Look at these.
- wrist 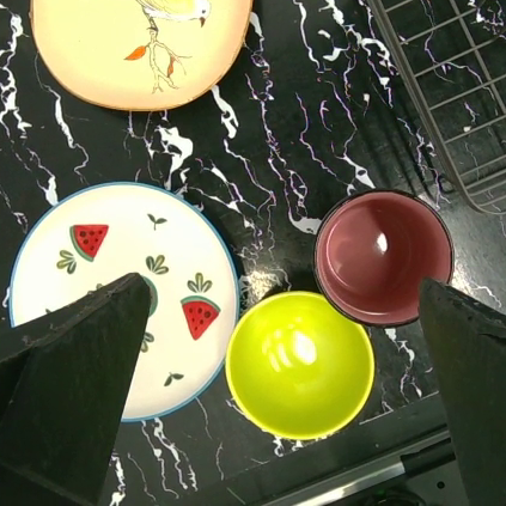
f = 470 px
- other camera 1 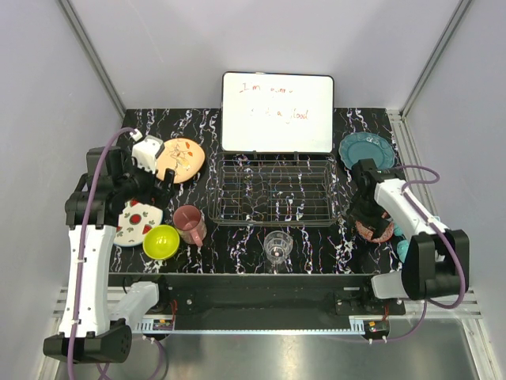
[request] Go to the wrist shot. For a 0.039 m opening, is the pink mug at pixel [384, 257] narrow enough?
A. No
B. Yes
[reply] A.
